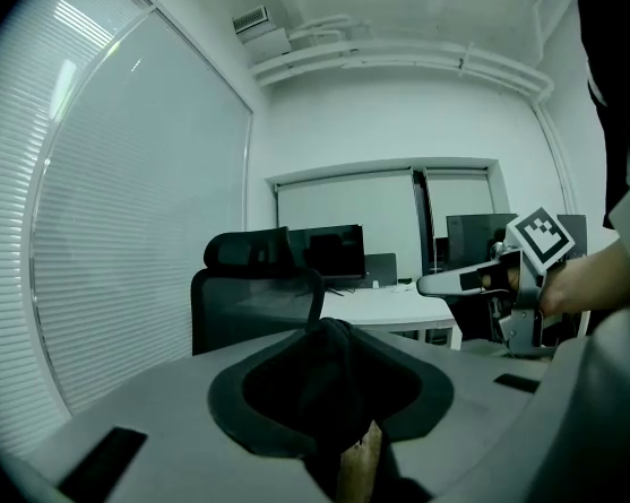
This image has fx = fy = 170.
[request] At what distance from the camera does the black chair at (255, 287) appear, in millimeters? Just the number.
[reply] 593
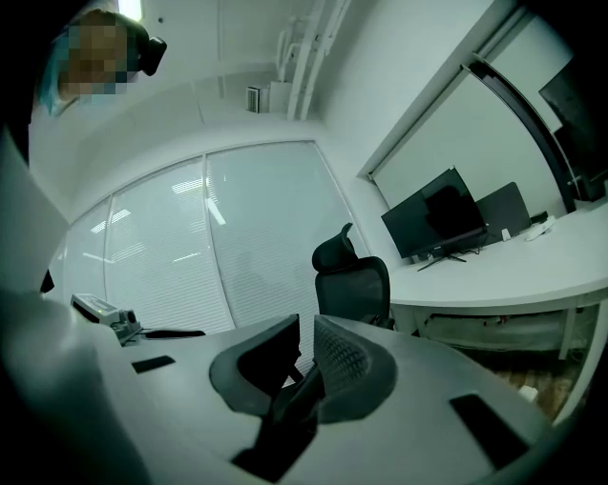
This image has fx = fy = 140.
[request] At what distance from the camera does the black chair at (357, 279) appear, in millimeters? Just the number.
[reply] 518
